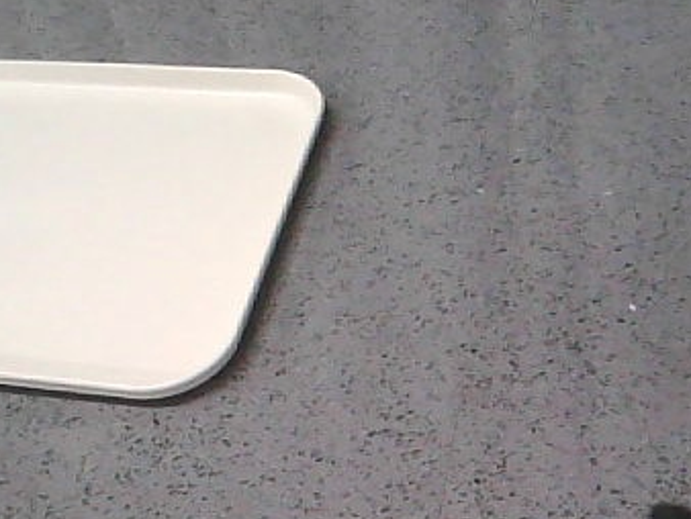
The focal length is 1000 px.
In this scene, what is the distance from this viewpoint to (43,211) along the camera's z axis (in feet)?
1.642

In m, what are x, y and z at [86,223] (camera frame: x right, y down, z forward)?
(-0.124, -0.017, 0.490)

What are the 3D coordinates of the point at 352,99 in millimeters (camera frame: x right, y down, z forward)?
(4, -85, 542)

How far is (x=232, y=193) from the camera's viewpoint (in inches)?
19.45

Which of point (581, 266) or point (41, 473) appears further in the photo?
point (581, 266)

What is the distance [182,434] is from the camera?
39.1cm

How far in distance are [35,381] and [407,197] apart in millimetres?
187

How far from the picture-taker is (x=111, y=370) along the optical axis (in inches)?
16.43

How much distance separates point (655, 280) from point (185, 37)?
322 millimetres

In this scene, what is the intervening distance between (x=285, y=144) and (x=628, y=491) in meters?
0.255

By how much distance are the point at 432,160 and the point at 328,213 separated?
6.1 centimetres

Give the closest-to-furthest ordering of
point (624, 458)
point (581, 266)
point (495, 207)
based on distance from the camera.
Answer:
point (624, 458), point (581, 266), point (495, 207)

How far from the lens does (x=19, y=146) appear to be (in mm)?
543

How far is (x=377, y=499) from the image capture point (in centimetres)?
35.9

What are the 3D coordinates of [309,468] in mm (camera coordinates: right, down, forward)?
(-13, 78, 372)

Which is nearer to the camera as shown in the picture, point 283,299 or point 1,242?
point 283,299

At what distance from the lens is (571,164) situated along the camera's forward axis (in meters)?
0.482

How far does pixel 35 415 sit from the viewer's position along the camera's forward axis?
16.01 inches

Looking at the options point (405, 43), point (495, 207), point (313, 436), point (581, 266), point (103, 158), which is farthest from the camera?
point (405, 43)

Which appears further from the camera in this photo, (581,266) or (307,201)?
(307,201)

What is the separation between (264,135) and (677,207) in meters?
0.208

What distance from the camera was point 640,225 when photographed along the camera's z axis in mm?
447

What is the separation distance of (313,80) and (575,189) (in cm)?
16.6
